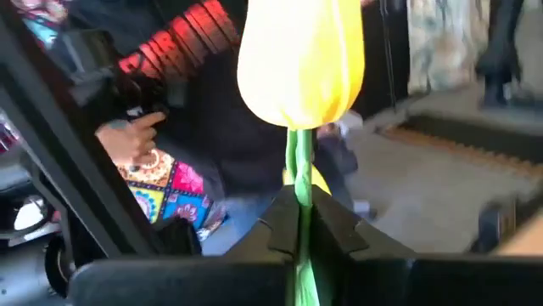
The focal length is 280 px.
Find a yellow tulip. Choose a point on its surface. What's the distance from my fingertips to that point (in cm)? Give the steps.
Where the fingertips would meet: at (298, 199), depth ~ 10.9 cm
Yellow tulip: at (301, 59), depth ~ 7.9 cm
Ahead = object depth - fingertip depth = 7.9 - 10.9 = -3.0 cm
Right of the fingertips ~ -0.2 cm
Down from the fingertips ~ -4.5 cm
Total distance = sqrt(ahead**2 + right**2 + down**2) = sqrt((-3.0)**2 + (-0.2)**2 + (-4.5)**2) = 5.4 cm
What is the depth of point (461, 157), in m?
2.090
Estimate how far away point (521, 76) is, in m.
0.740
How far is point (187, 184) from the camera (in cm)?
178.4
